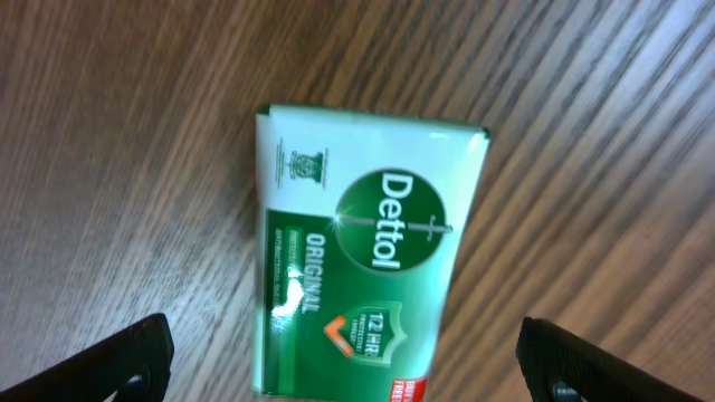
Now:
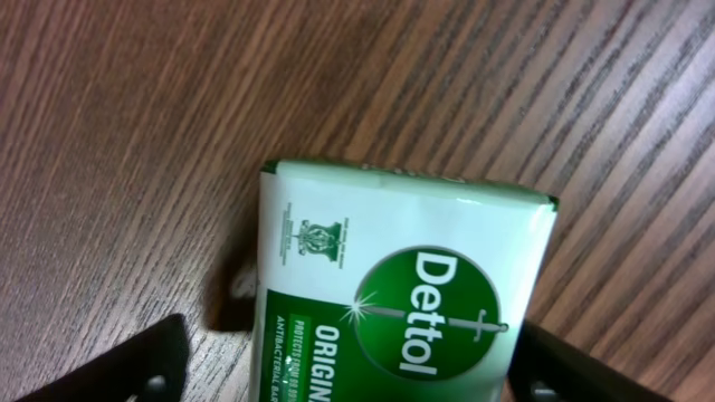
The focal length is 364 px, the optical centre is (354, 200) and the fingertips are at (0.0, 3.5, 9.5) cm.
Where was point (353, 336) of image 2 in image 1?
[335, 241]
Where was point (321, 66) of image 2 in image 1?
[300, 23]
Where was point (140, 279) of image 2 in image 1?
[152, 216]
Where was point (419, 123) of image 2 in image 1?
[385, 72]
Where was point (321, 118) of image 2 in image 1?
[302, 70]
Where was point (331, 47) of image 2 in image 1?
[308, 6]
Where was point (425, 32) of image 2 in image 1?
out of view
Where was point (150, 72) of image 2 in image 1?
[148, 30]
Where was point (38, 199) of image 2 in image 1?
[54, 151]
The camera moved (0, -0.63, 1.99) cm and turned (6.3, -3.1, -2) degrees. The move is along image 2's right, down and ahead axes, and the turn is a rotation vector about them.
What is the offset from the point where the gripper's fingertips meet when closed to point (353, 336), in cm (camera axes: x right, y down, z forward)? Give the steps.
In image 1: (335, 241)
Lens distortion: small
Without the rotation = (335, 241) rotated by (-6.3, 3.1, 2) degrees = (352, 282)
Shift in y = 282 - 336 = -54 px
Pixels from centre = 282 - 200 = 82 px
Depth = (focal length · move down - pixels from centre · move ahead) / shift = (364 · (-0.63) - 82 · 1.99) / (-54) = (-229.32 - 163.18) / (-54) = -392.5 / (-54) = 7.3 cm
Right of the camera = (x - centre x) · depth / focal length = (353 - 354) · 7.3 / 364 = 0.0 cm
Down from the camera = (y - centre y) · depth / focal length = (336 - 200) · 7.3 / 364 = 2.7 cm
From the fingertips = (right, down, depth) - fingertips = (0.0, 2.7, 7.3) - (0.0, 3.5, 9.5) = (0.0, -0.8, -2.2) cm
Between the fingers? maybe
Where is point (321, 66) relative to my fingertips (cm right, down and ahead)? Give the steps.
In image 1: (300, 23)
Lens distortion: small
Without the rotation = (300, 23) rotated by (-6.3, 3.1, 2) degrees = (327, 70)
Shift in x = 327 - 321 = 6 px, too small to triangulate
Estimated depth ≈ 8.8 cm
Right of the camera = (x - centre x) · depth / focal length = (321 - 354) · 8.8 / 364 = -0.8 cm
Down from the camera = (y - centre y) · depth / focal length = (66 - 200) · 8.8 / 364 = -3.2 cm
From the fingertips = (right, down, depth) - fingertips = (-0.8, -3.2, 8.8) - (0.0, 3.5, 9.5) = (-0.8, -6.7, -0.7) cm
Between the fingers? no
